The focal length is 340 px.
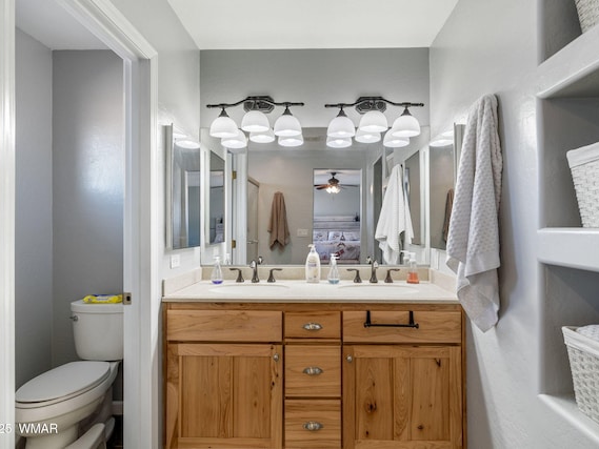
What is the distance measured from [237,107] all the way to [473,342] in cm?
203

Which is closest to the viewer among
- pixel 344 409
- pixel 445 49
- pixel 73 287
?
pixel 344 409

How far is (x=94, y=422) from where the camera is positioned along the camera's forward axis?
7.24 ft

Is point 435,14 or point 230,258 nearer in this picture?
point 435,14

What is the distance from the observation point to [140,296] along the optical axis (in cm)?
167

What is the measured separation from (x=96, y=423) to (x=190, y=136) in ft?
6.28

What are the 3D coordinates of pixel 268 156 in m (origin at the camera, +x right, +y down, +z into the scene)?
(-0.21, -0.48, 2.38)

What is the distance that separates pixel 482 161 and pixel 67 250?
8.35 feet

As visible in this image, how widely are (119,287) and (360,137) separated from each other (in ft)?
6.32

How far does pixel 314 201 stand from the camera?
2.35 m

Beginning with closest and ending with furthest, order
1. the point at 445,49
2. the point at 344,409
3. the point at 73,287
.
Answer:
the point at 344,409
the point at 445,49
the point at 73,287

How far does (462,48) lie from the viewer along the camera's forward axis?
176 centimetres

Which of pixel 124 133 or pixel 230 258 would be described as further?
pixel 230 258

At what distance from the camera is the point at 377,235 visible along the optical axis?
7.60 feet

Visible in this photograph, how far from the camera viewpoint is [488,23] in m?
1.48

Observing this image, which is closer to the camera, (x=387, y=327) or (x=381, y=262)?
(x=387, y=327)

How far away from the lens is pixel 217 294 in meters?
1.78

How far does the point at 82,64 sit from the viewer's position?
236cm

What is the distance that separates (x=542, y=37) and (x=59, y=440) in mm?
2653

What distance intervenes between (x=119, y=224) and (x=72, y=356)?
0.96 metres

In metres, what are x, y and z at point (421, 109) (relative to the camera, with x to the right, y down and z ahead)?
(0.83, -0.78, 2.31)

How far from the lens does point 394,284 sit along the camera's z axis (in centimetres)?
218

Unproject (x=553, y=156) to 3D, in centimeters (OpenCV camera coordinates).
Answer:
(83, -22, 110)
